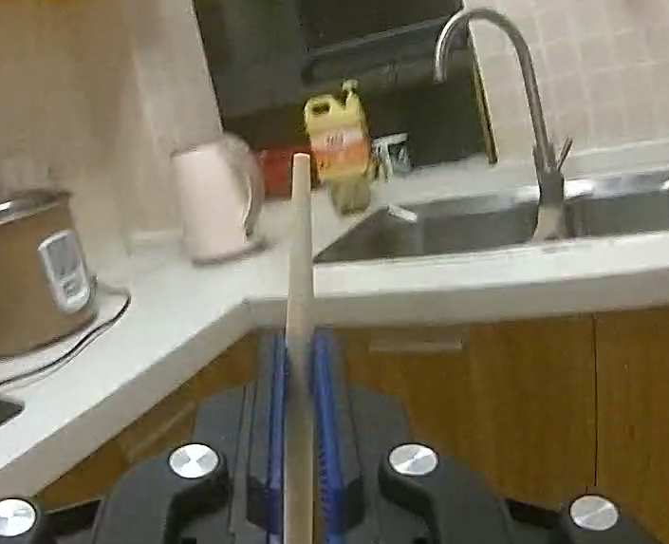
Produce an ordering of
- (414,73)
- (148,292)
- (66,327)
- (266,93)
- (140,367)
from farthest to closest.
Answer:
(266,93), (414,73), (148,292), (66,327), (140,367)

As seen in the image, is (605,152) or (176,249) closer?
(605,152)

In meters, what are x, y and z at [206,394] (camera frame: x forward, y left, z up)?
(0.810, 0.180, -0.177)

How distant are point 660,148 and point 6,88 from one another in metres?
1.437

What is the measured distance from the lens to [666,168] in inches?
40.99

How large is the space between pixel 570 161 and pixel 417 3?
50.5 centimetres

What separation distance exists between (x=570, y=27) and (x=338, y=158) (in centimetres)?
63.3

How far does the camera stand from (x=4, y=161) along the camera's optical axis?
3.672ft

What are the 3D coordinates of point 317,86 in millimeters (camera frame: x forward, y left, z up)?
(1418, 41, 463)

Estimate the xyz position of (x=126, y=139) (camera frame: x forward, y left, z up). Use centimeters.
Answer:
(132.8, 50.3, 31.6)

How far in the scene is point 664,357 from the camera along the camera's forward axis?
67.9cm

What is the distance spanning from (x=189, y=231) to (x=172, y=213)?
0.785ft

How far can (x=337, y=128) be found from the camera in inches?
54.97

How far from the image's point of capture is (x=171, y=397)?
0.744 meters

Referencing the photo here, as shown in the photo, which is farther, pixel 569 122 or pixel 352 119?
pixel 352 119

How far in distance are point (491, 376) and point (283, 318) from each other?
0.320 meters

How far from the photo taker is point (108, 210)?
1.395 metres

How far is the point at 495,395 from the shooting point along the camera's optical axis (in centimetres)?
79.6

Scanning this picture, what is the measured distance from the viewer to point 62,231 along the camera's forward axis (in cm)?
85.8

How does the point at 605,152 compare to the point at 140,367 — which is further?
the point at 605,152

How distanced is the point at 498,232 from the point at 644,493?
1.640ft

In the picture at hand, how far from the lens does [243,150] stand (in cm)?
109.4

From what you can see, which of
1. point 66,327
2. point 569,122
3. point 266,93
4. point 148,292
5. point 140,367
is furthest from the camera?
point 266,93
